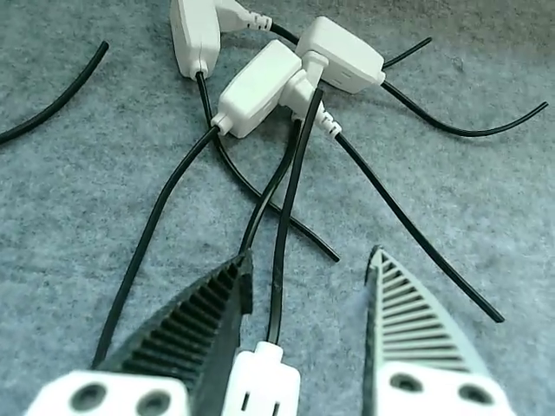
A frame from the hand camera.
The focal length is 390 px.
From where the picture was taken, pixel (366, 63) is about 23.0 centimeters away.
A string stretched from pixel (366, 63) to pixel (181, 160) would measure 12.2 centimeters.
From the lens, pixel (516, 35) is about 33.8 centimeters away.
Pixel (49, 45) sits 22.4 centimeters from the camera.
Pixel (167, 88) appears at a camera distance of 22.9 centimeters.
